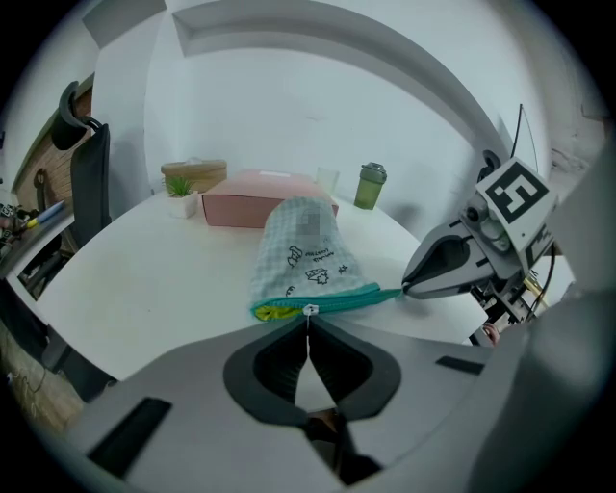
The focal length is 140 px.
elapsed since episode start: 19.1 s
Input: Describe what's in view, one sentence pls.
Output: Two robot grippers are at a zippered checked pouch on a white table, with a pink box, a small potted plant and a green cup behind it.
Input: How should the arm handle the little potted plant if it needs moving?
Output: Grip it gently by the white pot and keep it upright, without squeezing the leaves.
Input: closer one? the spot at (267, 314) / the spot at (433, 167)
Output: the spot at (267, 314)
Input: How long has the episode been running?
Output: It's been running for 19.1 s.
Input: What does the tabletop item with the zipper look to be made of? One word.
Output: Fabric
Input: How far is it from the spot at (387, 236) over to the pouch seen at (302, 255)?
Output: 26.4 cm
